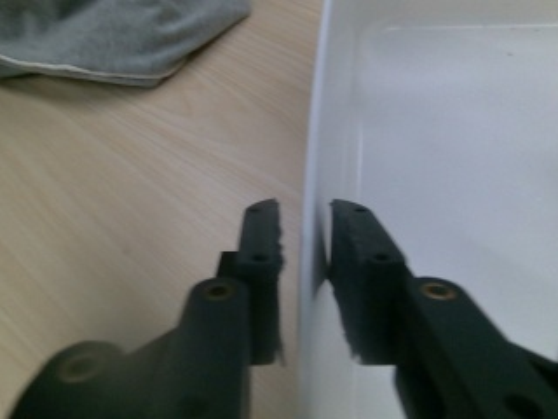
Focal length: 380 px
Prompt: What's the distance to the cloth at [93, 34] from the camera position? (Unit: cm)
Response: 23.5 centimetres

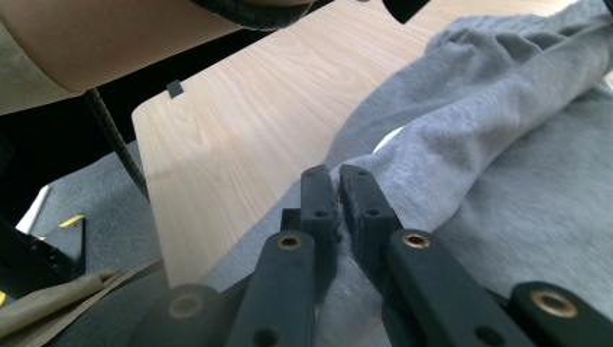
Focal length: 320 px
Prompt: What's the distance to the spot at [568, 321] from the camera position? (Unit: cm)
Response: 5.1 centimetres

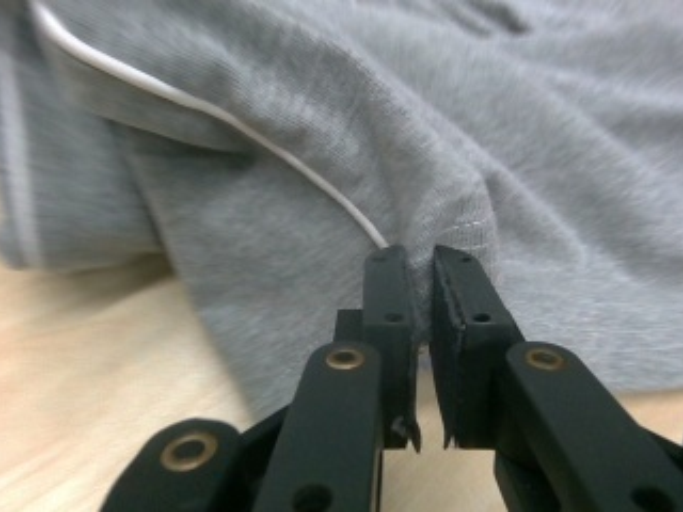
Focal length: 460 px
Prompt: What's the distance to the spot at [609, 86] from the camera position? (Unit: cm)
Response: 18.1 centimetres

